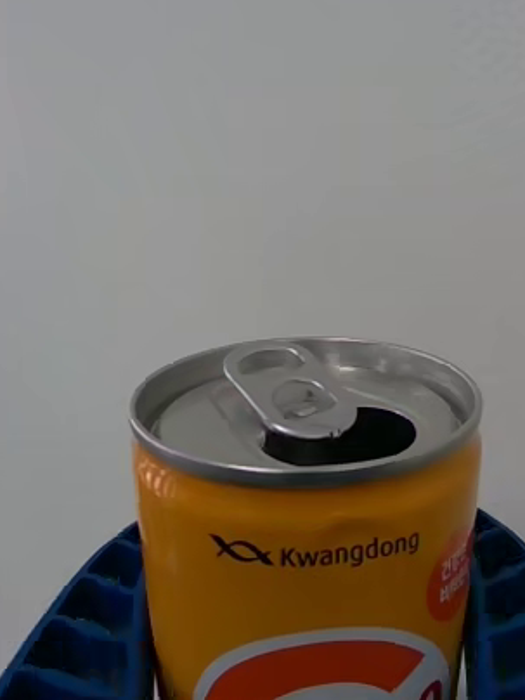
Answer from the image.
Query: Check: point 56,501 nearer than 100 cm to camera?
Result: Yes.
Query: How far off is point 484,80 from point 56,501, in cm?
Result: 35.8
Query: What's the extra depth of point 253,19 beyond point 522,7, in cm?
Result: 5.7
